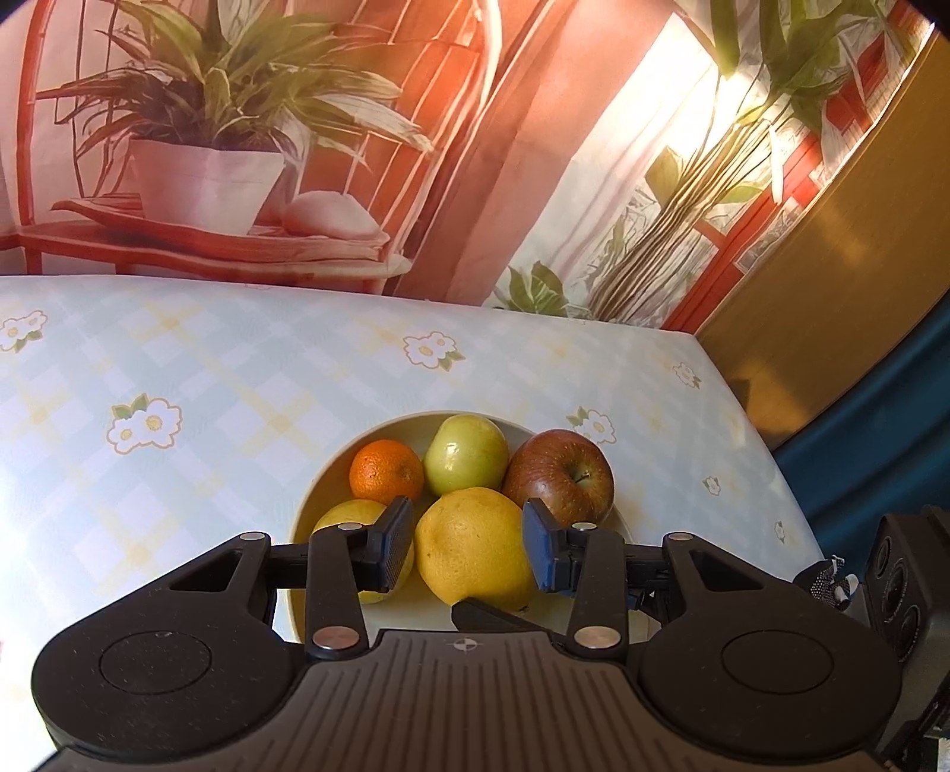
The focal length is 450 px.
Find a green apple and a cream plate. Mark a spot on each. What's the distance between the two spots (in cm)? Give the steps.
Green apple: pixel (466, 455), depth ≈ 21.7 cm
Cream plate: pixel (308, 505), depth ≈ 18.6 cm
Offset in the image plane ≈ 7.3 cm
Depth offset = 21.7 - 18.6 = 3.1 cm
Straight-line distance = √(offset in the image plane² + depth offset²) = √(7.3² + 3.1²) = 7.9 cm
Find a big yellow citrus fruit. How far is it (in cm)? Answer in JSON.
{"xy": [475, 551], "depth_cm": 17.4}
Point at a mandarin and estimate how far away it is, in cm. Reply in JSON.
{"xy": [387, 470], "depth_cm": 20.3}
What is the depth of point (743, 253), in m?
0.534
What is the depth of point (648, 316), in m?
0.594
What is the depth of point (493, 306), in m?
0.527
